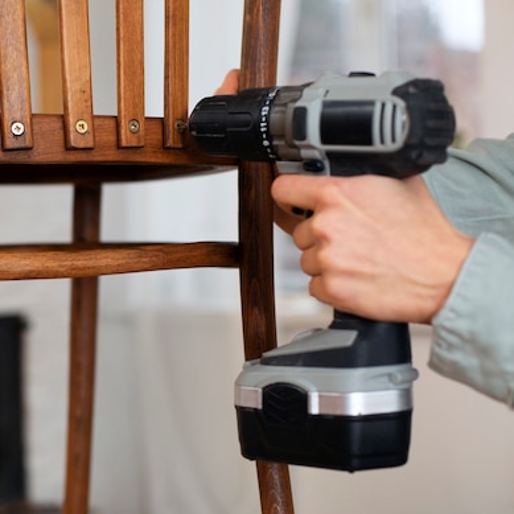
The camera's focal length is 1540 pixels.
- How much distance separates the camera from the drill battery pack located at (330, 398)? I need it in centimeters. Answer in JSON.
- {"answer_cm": 93.5}
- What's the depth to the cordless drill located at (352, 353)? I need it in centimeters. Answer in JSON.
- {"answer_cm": 93.4}
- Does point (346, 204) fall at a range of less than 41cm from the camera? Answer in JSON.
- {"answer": false}
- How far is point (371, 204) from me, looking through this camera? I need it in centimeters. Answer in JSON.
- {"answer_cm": 92.3}
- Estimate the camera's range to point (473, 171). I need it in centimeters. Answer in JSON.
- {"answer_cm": 105.4}
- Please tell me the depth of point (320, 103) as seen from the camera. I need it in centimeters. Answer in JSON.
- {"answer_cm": 91.5}
